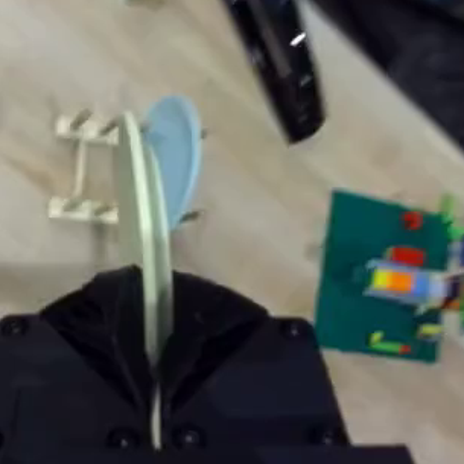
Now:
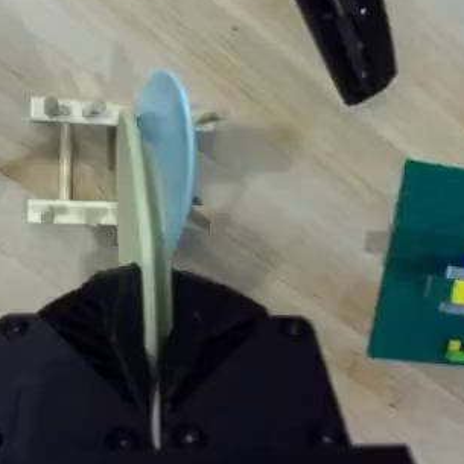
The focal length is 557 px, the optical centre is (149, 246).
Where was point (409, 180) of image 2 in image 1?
[336, 204]
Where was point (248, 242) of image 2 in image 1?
[220, 246]
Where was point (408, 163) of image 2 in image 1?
[335, 192]
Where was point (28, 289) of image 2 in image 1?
[46, 277]
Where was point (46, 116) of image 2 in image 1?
[68, 131]
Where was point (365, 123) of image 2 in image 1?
[303, 160]
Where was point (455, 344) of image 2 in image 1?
[376, 336]
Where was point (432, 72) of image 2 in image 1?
[347, 126]
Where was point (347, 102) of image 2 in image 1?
[289, 141]
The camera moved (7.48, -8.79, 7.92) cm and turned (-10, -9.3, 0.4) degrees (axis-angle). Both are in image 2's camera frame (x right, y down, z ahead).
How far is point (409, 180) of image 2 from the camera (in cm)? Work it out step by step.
Match in image 1: (336, 204)
Lens distortion: small
Without the rotation = (336, 204) rotated by (10, 9.3, -0.4) degrees = (451, 95)
Disparity in y = 95 - 180 = -85 px
Pixels from centre = 95 - 246 = -151 px
Depth = (focal length · move down - pixels from centre · move ahead) / disparity = (557 · (-8.79) - (-151) · 7.92) / (-85) = (-4896.03 - (-1195.92)) / (-85) = -3700.11 / (-85) = 43.5 cm
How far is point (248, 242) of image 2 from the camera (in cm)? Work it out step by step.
Match in image 1: (220, 246)
Lens distortion: small
Without the rotation = (220, 246) rotated by (10, 9.3, -0.4) degrees = (316, 145)
Disparity in y = 145 - 242 = -97 px
Pixels from centre = 145 - 246 = -101 px
Depth = (focal length · move down - pixels from centre · move ahead) / disparity = (557 · (-8.79) - (-101) · 7.92) / (-97) = (-4896.03 - (-799.92)) / (-97) = -4096.11 / (-97) = 42.2 cm
